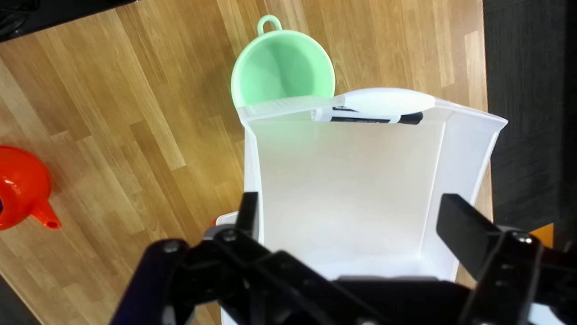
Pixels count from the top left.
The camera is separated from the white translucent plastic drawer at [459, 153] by 35.8 cm.
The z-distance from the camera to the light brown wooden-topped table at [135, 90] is 49.0 cm.
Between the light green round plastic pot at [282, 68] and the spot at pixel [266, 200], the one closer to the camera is the spot at pixel [266, 200].
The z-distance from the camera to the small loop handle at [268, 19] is 49.8 cm.
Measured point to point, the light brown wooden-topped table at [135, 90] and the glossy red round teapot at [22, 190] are 20.1 cm apart.
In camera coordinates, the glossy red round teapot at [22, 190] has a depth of 44.8 cm.
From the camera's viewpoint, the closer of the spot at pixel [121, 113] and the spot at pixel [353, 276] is the spot at pixel [353, 276].
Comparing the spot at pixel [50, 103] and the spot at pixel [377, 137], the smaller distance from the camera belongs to the spot at pixel [377, 137].
